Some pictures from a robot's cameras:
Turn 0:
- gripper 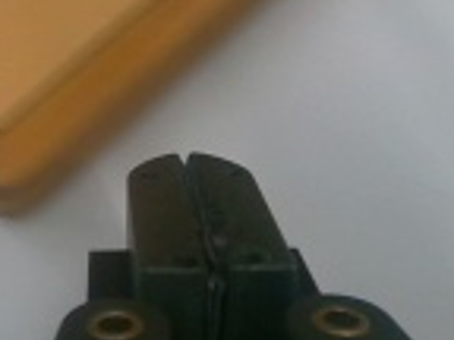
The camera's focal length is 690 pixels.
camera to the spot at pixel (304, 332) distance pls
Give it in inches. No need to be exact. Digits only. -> 3
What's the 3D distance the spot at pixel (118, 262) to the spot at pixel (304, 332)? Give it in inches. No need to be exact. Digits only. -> 1
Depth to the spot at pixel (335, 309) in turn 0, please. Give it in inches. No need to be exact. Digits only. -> 3
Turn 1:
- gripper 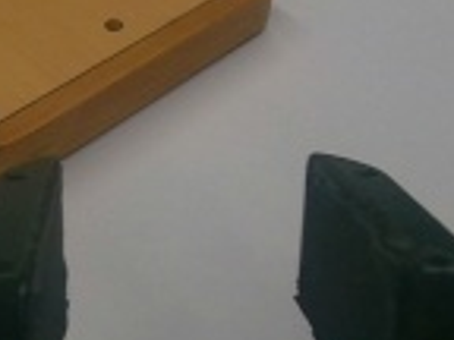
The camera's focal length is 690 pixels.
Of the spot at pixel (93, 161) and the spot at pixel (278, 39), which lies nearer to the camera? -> spot at pixel (93, 161)
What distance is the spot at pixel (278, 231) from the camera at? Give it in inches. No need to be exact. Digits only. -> 8
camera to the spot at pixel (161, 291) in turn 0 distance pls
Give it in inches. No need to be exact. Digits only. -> 3
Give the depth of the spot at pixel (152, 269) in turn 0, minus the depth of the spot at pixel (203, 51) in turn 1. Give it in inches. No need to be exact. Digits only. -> -6
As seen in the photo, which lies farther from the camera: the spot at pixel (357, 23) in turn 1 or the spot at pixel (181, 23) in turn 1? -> spot at pixel (357, 23) in turn 1
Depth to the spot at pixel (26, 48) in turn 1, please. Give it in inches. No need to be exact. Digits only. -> 8
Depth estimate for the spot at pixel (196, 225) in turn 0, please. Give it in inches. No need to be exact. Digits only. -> 3
